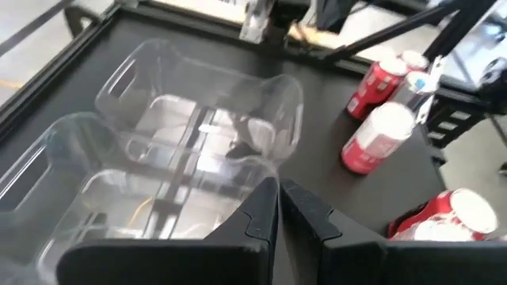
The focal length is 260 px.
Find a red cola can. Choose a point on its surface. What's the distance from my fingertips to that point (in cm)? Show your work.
Where the fingertips would meet: at (279, 190), depth ≈ 11.0 cm
Red cola can: at (384, 131), depth ≈ 37.5 cm
Ahead = object depth − fingertip depth = 37.5 − 11.0 = 26.5 cm
Right of the fingertips ≈ 17.9 cm
Down from the fingertips ≈ -4.0 cm
Distance = √(ahead² + right² + down²) = √(26.5² + 17.9² + (-4.0)²) = 32.2 cm
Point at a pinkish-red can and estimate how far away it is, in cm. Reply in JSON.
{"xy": [458, 206], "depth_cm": 29.8}
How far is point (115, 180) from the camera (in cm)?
35.4
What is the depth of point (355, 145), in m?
0.426
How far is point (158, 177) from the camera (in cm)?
36.9
